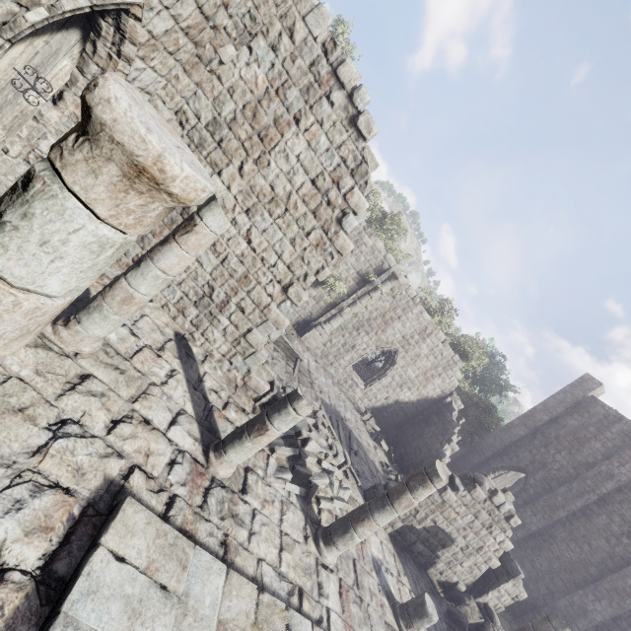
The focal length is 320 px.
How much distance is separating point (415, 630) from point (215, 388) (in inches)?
313

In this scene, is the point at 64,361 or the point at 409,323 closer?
the point at 64,361

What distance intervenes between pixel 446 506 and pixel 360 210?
10271 millimetres

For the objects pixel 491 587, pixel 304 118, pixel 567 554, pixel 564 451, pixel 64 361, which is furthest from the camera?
pixel 564 451

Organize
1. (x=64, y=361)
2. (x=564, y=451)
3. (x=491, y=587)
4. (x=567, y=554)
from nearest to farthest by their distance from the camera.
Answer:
(x=64, y=361) → (x=491, y=587) → (x=567, y=554) → (x=564, y=451)

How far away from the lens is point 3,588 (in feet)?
9.55

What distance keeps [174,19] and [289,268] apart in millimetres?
4853

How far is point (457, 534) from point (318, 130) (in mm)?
13782

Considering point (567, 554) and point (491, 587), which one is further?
point (567, 554)

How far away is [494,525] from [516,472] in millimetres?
14660

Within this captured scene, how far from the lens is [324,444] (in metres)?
9.55

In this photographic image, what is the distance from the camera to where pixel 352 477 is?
10.9m

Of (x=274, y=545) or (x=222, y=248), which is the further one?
(x=222, y=248)

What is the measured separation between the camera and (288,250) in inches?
305

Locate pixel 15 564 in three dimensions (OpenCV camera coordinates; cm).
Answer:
(-292, 242, 307)

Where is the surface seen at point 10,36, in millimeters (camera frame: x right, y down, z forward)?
(-3415, -3117, 3531)

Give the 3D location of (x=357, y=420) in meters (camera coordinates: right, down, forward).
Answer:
(2.36, 5.90, 17.73)

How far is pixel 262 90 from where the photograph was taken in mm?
6750

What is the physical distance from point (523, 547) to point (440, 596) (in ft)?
42.0

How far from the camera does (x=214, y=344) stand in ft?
27.8

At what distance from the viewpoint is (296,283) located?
314 inches

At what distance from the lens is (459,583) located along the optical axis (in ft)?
40.0

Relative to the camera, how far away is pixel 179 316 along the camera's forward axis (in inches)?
320
